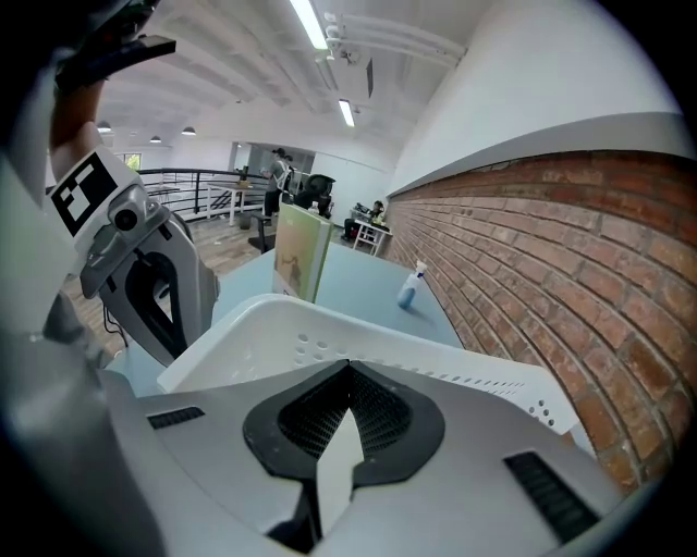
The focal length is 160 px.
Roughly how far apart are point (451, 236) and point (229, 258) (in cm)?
224.7

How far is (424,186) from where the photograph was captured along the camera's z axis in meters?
1.442

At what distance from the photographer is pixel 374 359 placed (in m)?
0.123

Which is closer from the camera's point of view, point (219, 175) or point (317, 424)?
point (317, 424)

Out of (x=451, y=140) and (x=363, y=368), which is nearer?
(x=363, y=368)

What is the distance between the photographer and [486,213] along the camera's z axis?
0.529 metres

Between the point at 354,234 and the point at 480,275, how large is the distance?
333.0 cm

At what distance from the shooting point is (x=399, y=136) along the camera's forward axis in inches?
120.55

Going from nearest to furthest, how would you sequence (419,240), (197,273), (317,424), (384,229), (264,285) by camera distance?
1. (317,424)
2. (197,273)
3. (264,285)
4. (419,240)
5. (384,229)

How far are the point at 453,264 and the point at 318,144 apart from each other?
472.5cm

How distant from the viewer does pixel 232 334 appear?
0.080 metres

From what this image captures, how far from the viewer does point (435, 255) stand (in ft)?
2.924

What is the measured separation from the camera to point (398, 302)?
58.3 centimetres

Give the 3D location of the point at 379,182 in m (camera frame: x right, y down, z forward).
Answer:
(0.766, -2.545, 3.827)

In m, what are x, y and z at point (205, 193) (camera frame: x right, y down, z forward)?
(-3.079, -1.894, 2.615)

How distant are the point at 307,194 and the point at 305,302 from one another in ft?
3.915

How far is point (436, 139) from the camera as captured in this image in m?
0.994
